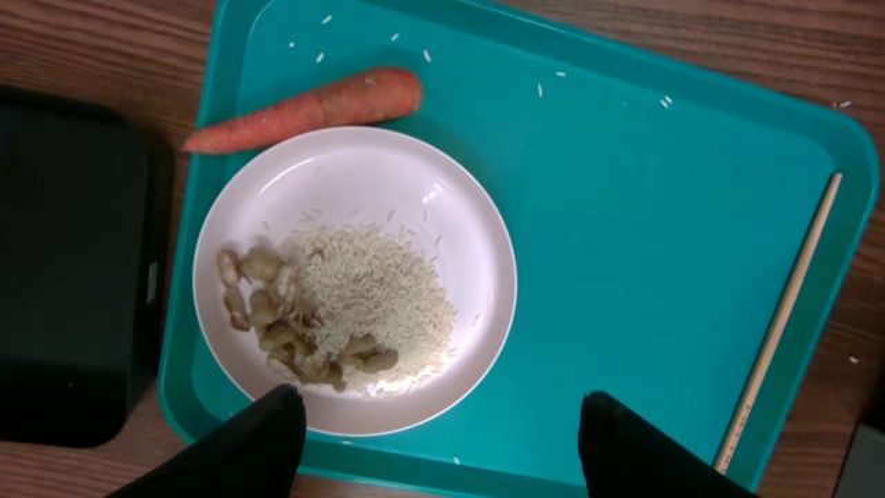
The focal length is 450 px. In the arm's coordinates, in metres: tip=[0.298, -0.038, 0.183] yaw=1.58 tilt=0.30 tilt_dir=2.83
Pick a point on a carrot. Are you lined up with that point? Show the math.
Carrot: pixel (374, 97)
Going straight down, the gripper lands at: (413, 255)
Offset right in the image ≈ -0.021 m
Offset up in the image ≈ 0.087 m
Image right, in the arm's axes = (cos(yaw), sin(yaw)) = (cos(1.58), sin(1.58)) = (-0.009, 1.000)
Image up, in the arm's axes = (-sin(yaw), cos(yaw)) = (-1.000, -0.009)
Move = offset right * image right + offset up * image up = -0.021 * (-0.009, 1.000) + 0.087 * (-1.000, -0.009) = (-0.087, -0.022) m
Goal = tip + move = (0.298, -0.038) + (-0.087, -0.022) = (0.211, -0.060) m
Length of the move = sqrt((-0.087)^2 + (-0.022)^2) = 0.090 m
Lined up (within 0.02 m)? 0.090 >= 0.02, so no
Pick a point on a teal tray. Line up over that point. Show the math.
Teal tray: pixel (656, 195)
Going straight down, the gripper lands at: (413, 255)
Offset right in the image ≈ 0.155 m
Offset up in the image ≈ 0.037 m
Image right, in the arm's axes = (cos(yaw), sin(yaw)) = (cos(1.58), sin(1.58)) = (-0.009, 1.000)
Image up, in the arm's axes = (-sin(yaw), cos(yaw)) = (-1.000, -0.009)
Move = offset right * image right + offset up * image up = 0.155 * (-0.009, 1.000) + 0.037 * (-1.000, -0.009) = (-0.038, 0.155) m
Goal = tip + move = (0.298, -0.038) + (-0.038, 0.155) = (0.260, 0.117) m
Length of the move = sqrt((-0.038)^2 + 0.155^2) = 0.160 m
Lined up already (within 0.02 m)? 0.160 >= 0.02, so no
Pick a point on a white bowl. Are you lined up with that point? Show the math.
White bowl: pixel (336, 172)
Going straight down, the gripper lands at: (413, 255)
Offset right in the image ≈ -0.044 m
Offset up in the image ≈ 0.049 m
Image right, in the arm's axes = (cos(yaw), sin(yaw)) = (cos(1.58), sin(1.58)) = (-0.009, 1.000)
Image up, in the arm's axes = (-sin(yaw), cos(yaw)) = (-1.000, -0.009)
Move = offset right * image right + offset up * image up = -0.044 * (-0.009, 1.000) + 0.049 * (-1.000, -0.009) = (-0.049, -0.044) m
Goal = tip + move = (0.298, -0.038) + (-0.049, -0.044) = (0.249, -0.082) m
Length of the move = sqrt((-0.049)^2 + (-0.044)^2) = 0.066 m
Lined up (within 0.02 m)? 0.066 >= 0.02, so no
